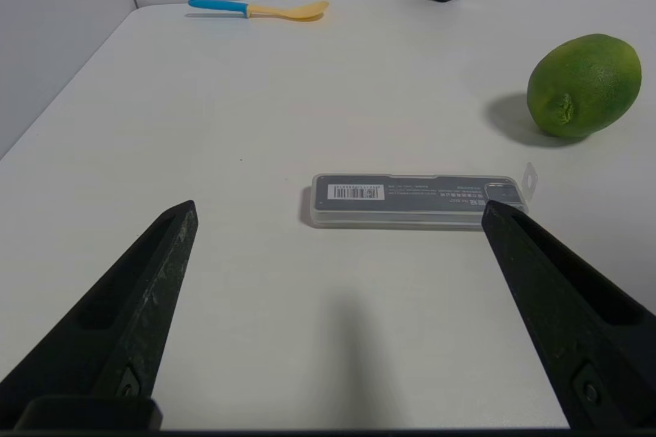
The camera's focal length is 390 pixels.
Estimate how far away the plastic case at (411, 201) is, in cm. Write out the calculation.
True span ≈ 12.3 cm
Edge pixels: (310, 200), (524, 203)
Span in the image = √((524 − 310)² + (203 − 200)²) = 214 px
Depth = focal length × true span / span in the image = 390 × 12.3 / 214 = 22.4 cm
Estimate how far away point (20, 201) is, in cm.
26.9
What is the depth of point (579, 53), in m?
0.252
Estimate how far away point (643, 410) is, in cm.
6.3
